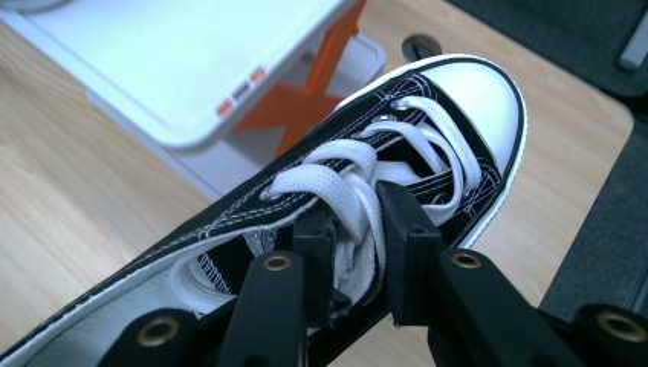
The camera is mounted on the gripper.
Camera distance of the surface at (402, 54)?
(1) 39.7 cm (2) 26.5 cm

(1) 39.7 cm

Could you work out the distance between the surface at (298, 156) and the surface at (254, 208)?
(1) 3.1 cm (2) 6.3 cm

(1) 3.1 cm

How much distance separates the camera from the surface at (344, 72)?
(1) 24.2 cm (2) 38.0 cm

(2) 38.0 cm

Between the surface at (520, 178) and the surface at (543, 217), how far is it?
(1) 8.7 cm (2) 2.5 cm (3) 4.6 cm

(3) 4.6 cm

What's the camera's distance to the surface at (254, 208)?
(1) 29.8 cm (2) 9.5 cm (3) 16.8 cm

(2) 9.5 cm

As seen in the photo, which lies farther from the camera: the surface at (298, 156) or the surface at (543, 217)?
(1) the surface at (298, 156) (2) the surface at (543, 217)

(2) the surface at (543, 217)

